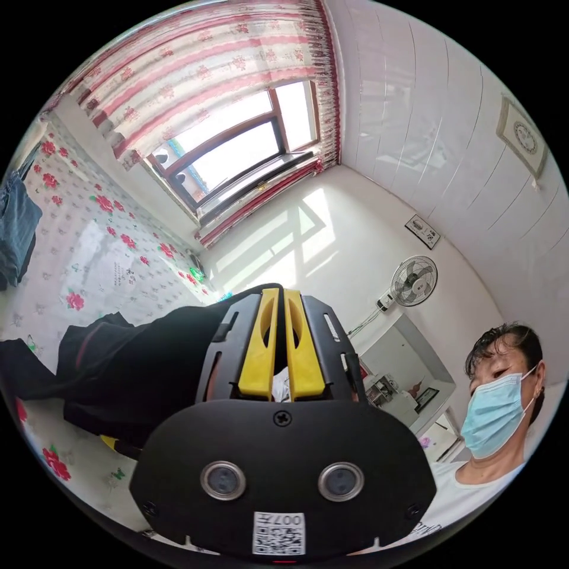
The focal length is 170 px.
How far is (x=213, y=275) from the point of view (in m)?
1.934

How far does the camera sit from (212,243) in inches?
78.97

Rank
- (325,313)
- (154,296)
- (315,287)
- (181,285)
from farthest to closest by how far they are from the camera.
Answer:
(315,287) > (181,285) > (154,296) > (325,313)

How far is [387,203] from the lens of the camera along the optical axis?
1.761 meters

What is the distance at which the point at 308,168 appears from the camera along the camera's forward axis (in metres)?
1.891

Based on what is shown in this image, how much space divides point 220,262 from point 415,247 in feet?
7.711

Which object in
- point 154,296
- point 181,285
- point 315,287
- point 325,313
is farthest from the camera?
point 315,287

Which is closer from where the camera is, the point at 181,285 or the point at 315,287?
the point at 181,285

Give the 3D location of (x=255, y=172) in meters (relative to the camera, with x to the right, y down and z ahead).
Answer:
(-0.404, -1.524, 1.854)

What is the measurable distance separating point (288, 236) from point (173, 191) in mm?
1402

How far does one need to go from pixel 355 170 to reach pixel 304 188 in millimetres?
878

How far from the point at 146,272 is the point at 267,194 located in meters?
1.645

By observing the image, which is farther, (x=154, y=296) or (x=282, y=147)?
(x=282, y=147)

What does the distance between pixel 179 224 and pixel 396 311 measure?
2481mm

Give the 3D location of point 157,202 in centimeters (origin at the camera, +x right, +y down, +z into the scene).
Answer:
(-127.5, -85.8, 122.0)

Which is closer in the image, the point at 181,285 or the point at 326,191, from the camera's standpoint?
the point at 181,285

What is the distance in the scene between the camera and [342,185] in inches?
77.39

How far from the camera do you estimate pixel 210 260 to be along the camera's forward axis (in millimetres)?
2010

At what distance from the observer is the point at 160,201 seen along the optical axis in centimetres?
123.2

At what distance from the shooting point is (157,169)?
1.070 m

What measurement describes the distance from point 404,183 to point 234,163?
2109 millimetres

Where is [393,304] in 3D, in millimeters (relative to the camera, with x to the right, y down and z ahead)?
(1049, 154, 1427)

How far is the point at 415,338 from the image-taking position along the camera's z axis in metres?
1.321
